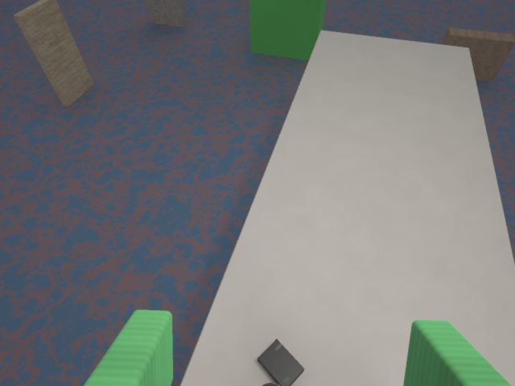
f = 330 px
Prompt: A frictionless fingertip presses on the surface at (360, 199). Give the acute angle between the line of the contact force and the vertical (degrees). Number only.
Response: 0

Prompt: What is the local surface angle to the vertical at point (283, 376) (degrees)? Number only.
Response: 90

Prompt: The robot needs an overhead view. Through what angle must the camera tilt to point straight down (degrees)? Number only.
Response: 40

